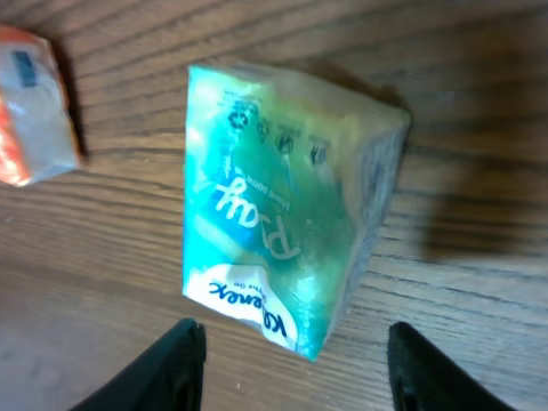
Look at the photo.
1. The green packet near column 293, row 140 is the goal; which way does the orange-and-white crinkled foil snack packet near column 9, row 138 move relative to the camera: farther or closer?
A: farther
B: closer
B
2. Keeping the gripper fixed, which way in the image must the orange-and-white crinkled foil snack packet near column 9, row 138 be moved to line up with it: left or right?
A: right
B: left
A
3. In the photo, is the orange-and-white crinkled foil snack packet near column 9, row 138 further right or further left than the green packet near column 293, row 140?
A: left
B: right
A
